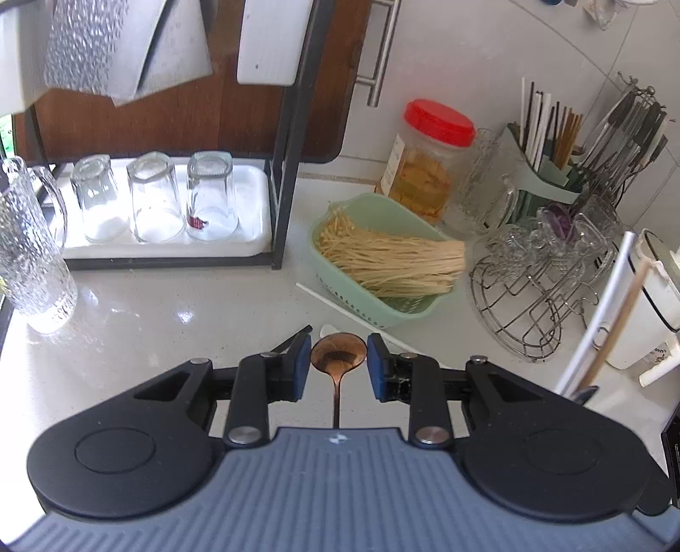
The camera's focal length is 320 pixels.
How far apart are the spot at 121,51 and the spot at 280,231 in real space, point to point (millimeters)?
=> 214 mm
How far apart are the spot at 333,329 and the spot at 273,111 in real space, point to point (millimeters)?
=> 224 mm
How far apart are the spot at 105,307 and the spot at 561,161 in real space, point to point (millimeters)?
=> 616 mm
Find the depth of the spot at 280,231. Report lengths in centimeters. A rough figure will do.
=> 29 cm
